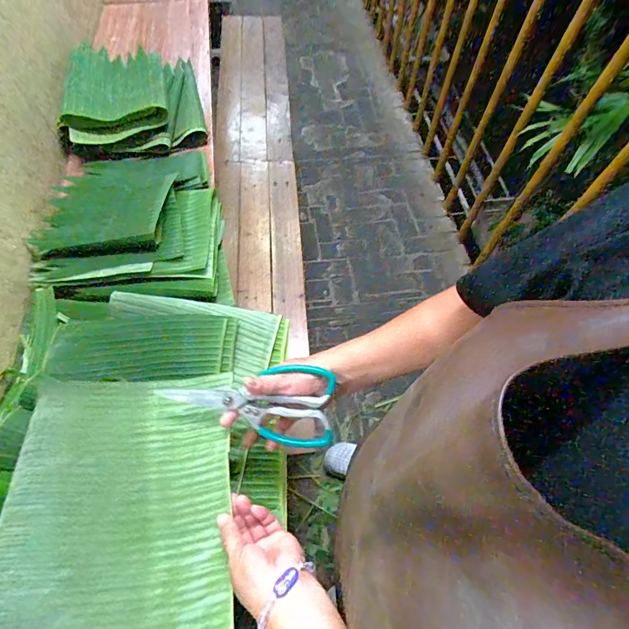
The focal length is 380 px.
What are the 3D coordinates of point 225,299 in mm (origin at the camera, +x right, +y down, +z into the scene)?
(-152, -28, 646)

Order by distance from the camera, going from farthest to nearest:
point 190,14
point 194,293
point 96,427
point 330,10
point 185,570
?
point 330,10 > point 190,14 > point 194,293 > point 96,427 > point 185,570

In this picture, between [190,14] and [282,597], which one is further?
[190,14]

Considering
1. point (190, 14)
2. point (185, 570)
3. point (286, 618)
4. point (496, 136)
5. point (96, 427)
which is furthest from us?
point (496, 136)

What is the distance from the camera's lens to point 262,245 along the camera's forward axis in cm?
108.4

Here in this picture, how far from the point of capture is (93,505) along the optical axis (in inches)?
18.21

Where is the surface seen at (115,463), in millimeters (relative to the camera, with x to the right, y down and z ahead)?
(-250, 187, 480)

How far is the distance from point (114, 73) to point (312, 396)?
847mm

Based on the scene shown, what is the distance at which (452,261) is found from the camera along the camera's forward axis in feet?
5.267

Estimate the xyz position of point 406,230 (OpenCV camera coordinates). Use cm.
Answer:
(40.3, -37.0, 165.2)

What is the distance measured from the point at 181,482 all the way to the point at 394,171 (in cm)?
158.2

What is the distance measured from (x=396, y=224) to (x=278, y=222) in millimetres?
710

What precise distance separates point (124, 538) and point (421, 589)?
1.271 ft

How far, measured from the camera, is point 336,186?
1661 mm

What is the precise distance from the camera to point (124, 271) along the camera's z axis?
0.620 metres

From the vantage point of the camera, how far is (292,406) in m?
0.455

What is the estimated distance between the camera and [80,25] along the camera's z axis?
87.5cm

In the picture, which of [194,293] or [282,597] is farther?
[194,293]

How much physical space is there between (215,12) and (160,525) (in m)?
1.914

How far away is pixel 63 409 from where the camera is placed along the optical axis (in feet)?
1.676

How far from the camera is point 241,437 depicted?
554 mm

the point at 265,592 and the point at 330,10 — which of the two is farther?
the point at 330,10

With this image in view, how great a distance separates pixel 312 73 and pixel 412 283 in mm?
1222
